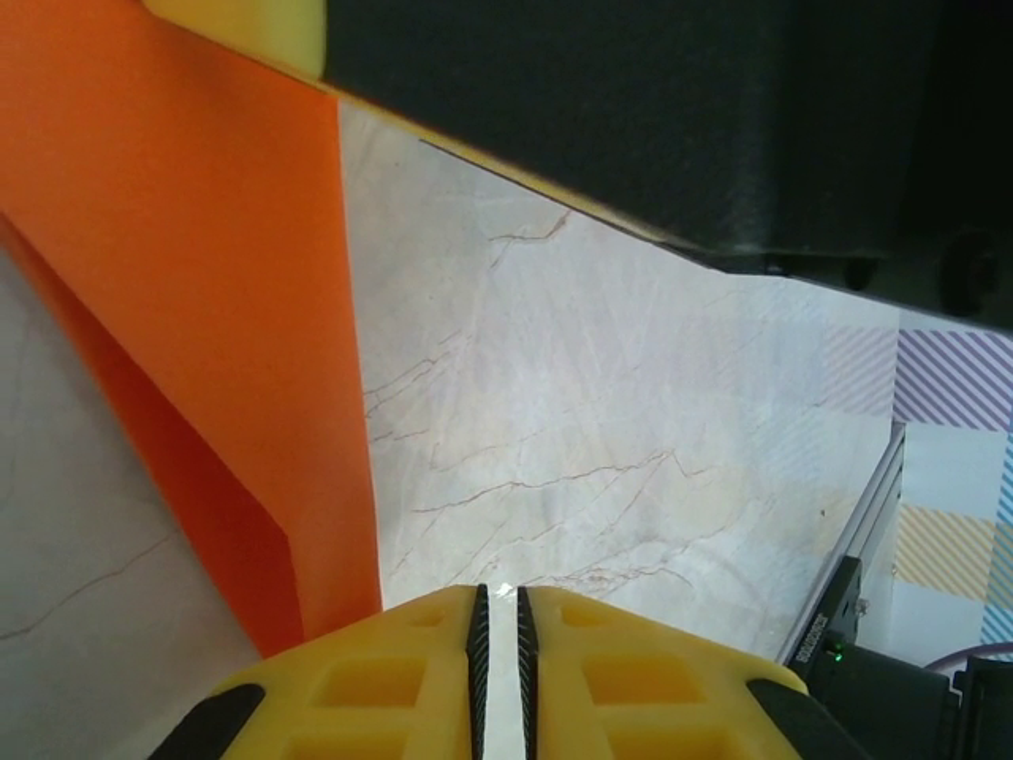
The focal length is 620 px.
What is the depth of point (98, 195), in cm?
6.7
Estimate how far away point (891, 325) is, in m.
0.466
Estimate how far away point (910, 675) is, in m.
0.328
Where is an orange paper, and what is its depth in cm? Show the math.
Position in the image: (170, 178)
Edge pixels: (69, 332), (351, 306)
Span in pixels = √((351 − 69)² + (332 − 306)²) = 283 px
Real span ≈ 3.5 cm
Distance = focal length × real span ÷ span in pixels = 620 × 3.5 ÷ 283 = 7.7 cm
